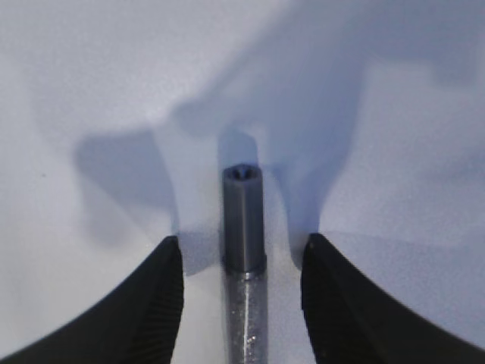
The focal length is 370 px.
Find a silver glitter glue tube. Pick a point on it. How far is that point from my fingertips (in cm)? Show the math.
Where the fingertips would meet: at (240, 246), depth ~ 12.1 cm
Silver glitter glue tube: at (245, 257), depth ~ 11.0 cm
Forward = object depth - fingertip depth = 11.0 - 12.1 = -1.1 cm
Right of the fingertips ~ 0.1 cm
Down from the fingertips ~ 0.1 cm
Straight-line distance = sqrt(forward**2 + right**2 + down**2) = sqrt((-1.1)**2 + 0.1**2 + 0.1**2) = 1.1 cm
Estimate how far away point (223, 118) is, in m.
0.10
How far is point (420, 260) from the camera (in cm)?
12.2
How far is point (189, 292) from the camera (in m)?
0.13
